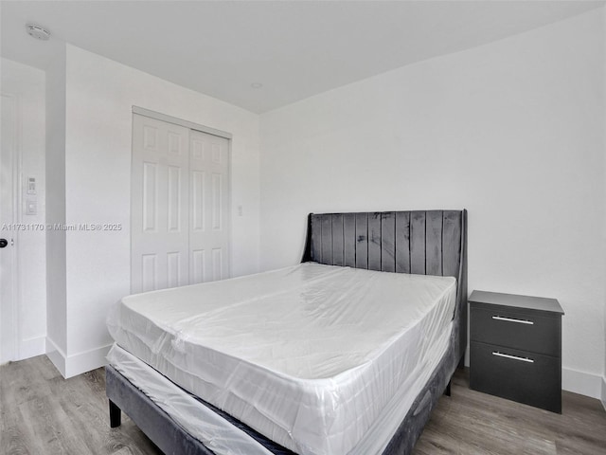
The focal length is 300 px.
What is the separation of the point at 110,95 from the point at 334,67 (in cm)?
196

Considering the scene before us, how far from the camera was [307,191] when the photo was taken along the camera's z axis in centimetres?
345

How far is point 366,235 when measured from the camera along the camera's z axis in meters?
2.83

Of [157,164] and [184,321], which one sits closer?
[184,321]

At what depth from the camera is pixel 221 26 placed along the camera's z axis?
214 centimetres

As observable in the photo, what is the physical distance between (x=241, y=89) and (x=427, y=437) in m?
3.30

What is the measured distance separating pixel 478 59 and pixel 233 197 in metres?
2.75

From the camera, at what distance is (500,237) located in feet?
7.51

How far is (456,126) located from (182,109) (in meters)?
2.61

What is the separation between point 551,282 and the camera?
82.7 inches

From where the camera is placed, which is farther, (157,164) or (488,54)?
(157,164)

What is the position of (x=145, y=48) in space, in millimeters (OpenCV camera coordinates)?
(-1262, -1428, 2412)

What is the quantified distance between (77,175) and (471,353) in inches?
126

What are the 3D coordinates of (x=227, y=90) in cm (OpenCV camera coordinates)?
(-80, -146, 321)

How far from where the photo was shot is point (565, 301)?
6.75 feet

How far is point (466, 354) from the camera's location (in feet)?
7.95

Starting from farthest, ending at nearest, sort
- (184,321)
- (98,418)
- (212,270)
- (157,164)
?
(212,270), (157,164), (98,418), (184,321)

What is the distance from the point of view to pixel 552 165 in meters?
2.10

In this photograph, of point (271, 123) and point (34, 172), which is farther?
point (271, 123)

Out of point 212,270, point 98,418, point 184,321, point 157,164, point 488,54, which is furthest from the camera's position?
point 212,270

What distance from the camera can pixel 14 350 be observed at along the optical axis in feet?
8.45

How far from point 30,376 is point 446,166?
3.68 metres

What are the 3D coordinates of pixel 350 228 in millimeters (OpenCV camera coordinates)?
(467, 14, 2941)
